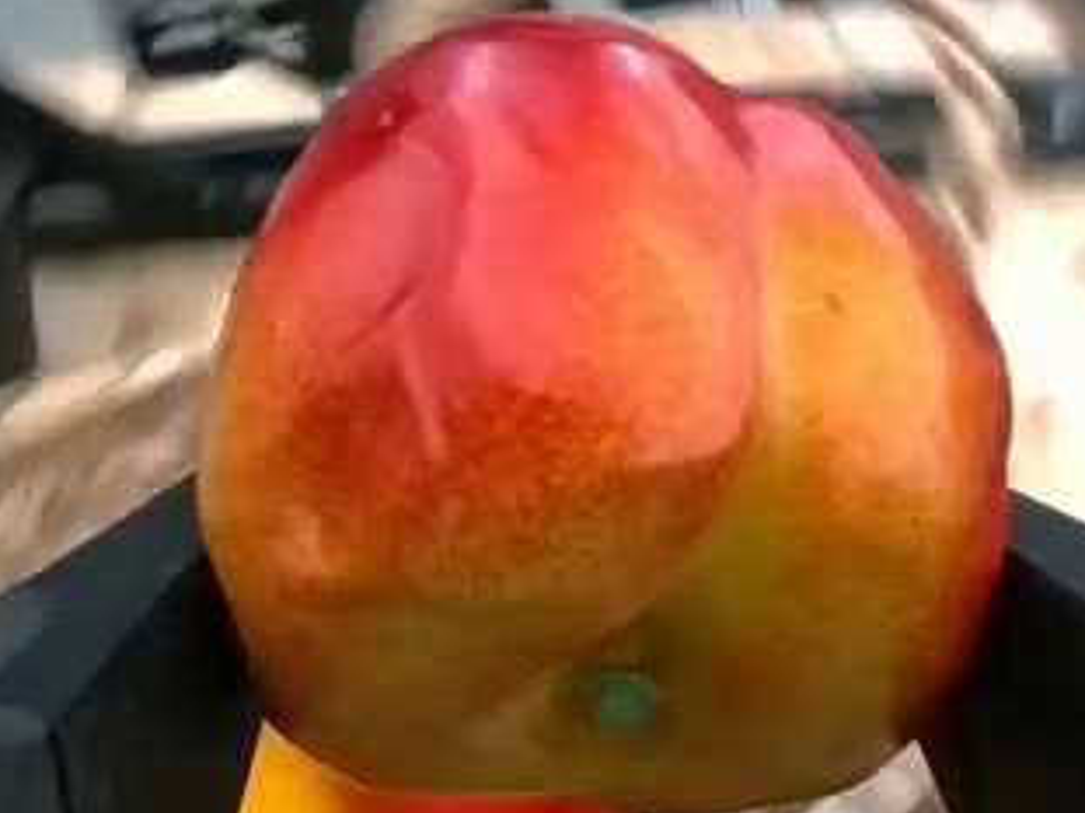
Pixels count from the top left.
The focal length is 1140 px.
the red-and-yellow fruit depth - 0.072m
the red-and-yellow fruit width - 0.056m
